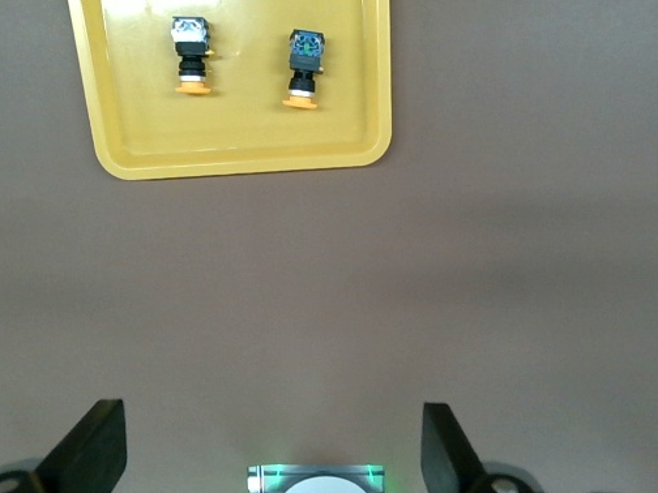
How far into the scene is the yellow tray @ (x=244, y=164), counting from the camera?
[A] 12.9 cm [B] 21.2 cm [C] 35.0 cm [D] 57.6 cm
[D]
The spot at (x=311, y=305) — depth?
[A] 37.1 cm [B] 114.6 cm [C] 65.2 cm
[C]
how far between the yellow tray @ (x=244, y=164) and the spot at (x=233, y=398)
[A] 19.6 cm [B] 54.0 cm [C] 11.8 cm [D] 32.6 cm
[D]
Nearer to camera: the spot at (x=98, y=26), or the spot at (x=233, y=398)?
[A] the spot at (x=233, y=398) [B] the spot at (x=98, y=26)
[B]
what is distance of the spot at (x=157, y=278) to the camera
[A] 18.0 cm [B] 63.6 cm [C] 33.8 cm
[B]
